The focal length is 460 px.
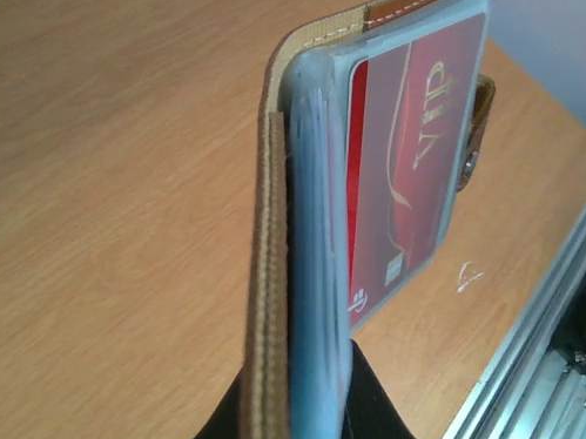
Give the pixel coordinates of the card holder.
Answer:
(267, 275)

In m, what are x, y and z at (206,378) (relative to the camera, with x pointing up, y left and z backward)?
(-0.146, 0.079, -0.428)

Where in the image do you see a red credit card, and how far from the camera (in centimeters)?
[415,163], 12.0 centimeters

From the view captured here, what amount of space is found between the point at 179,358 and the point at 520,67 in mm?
656

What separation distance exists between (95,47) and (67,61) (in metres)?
0.04

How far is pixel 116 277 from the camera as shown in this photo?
0.44 metres

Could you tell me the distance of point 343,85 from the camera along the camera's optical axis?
0.273 feet

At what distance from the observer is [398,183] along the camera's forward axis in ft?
0.39

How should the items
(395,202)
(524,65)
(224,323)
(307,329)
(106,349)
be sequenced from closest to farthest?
(307,329), (395,202), (106,349), (224,323), (524,65)

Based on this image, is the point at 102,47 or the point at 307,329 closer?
the point at 307,329

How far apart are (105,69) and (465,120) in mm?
481

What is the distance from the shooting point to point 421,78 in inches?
4.04

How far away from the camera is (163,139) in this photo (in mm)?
501

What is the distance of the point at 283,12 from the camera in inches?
24.13

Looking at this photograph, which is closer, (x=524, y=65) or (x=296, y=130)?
(x=296, y=130)

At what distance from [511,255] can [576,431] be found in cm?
20.4

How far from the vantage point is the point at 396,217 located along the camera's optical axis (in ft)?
0.42

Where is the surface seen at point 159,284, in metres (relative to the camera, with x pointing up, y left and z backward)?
(-0.062, 0.128, -0.446)

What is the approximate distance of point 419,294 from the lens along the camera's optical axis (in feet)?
1.70
